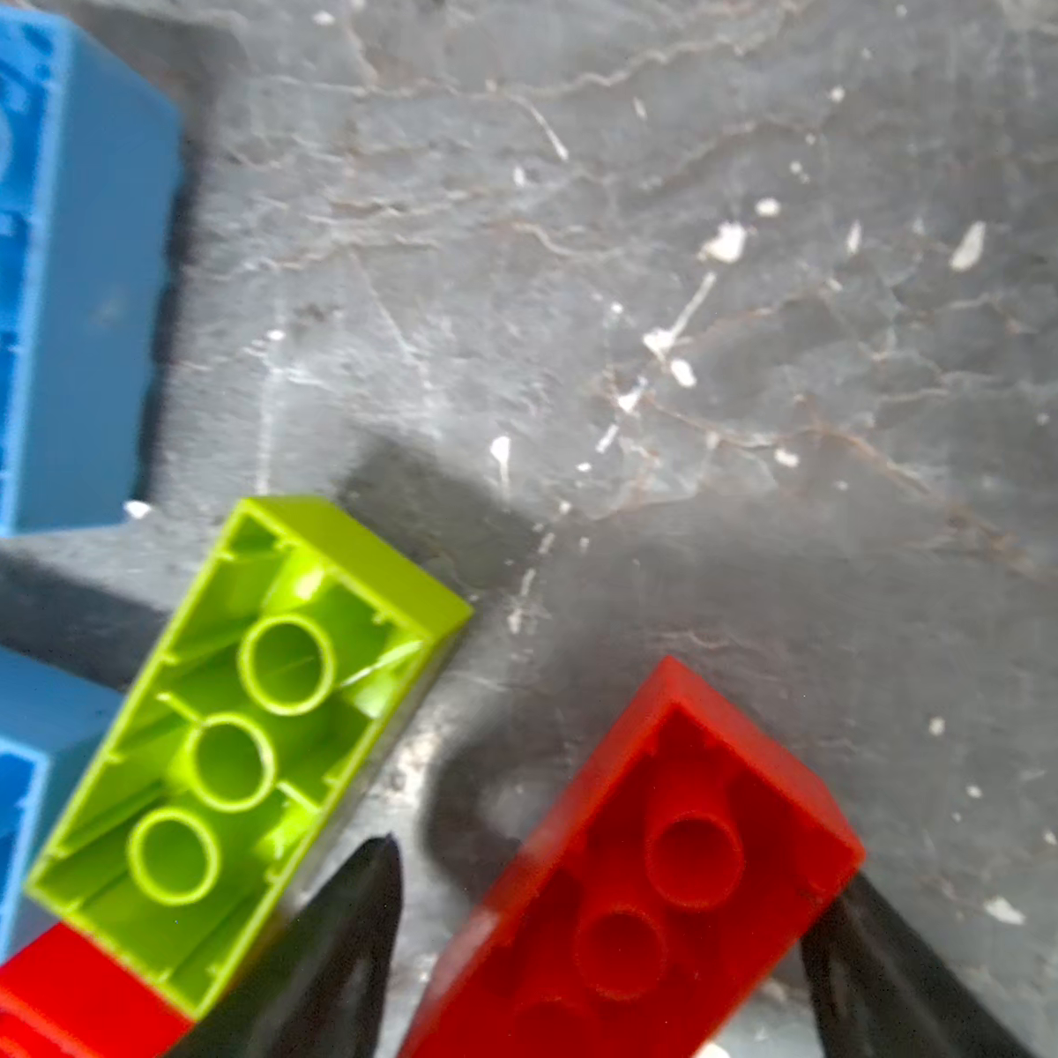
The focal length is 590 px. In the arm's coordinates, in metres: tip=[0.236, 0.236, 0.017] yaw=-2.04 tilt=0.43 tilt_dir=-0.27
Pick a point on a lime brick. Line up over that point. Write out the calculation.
Lime brick: pixel (251, 733)
Where the gripper would land: (598, 866)
Offset right in the image ≈ -0.046 m
Offset up in the image ≈ 0.025 m
Image right, in the arm's axes = (cos(yaw), sin(yaw)) = (cos(-2.04), sin(-2.04)) = (-0.452, -0.892)
Image up, in the arm's axes = (-sin(yaw), cos(yaw)) = (0.892, -0.452)
Move = offset right · image right + offset up · image up = -0.046 · (-0.452, -0.892) + 0.025 · (0.892, -0.452) = (0.043, 0.030) m
Target = tip + move = (0.236, 0.236) + (0.043, 0.030) = (0.279, 0.266) m
Distance to move = √(0.043² + 0.030²) = 0.052 m
Lined up before the move (within 0.02 m)? 0.052 ≥ 0.02, so no
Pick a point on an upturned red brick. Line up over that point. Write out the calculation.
Upturned red brick: pixel (644, 871)
Where the gripper would land: (598, 866)
Offset right in the image ≈ 0.008 m
Offset up in the image ≈ 0.006 m
Image right, in the arm's axes = (cos(yaw), sin(yaw)) = (cos(-2.04), sin(-2.04)) = (-0.452, -0.892)
Image up, in the arm's axes = (-sin(yaw), cos(yaw)) = (0.892, -0.452)
Move = offset right · image right + offset up · image up = 0.008 · (-0.452, -0.892) + 0.006 · (0.892, -0.452) = (0.002, -0.010) m
Target = tip + move = (0.236, 0.236) + (0.002, -0.010) = (0.238, 0.226) m
Distance to move = √(0.002² + (-0.010)²) = 0.010 m
Lined up before the move (within 0.02 m)? 0.010 < 0.02, so yes
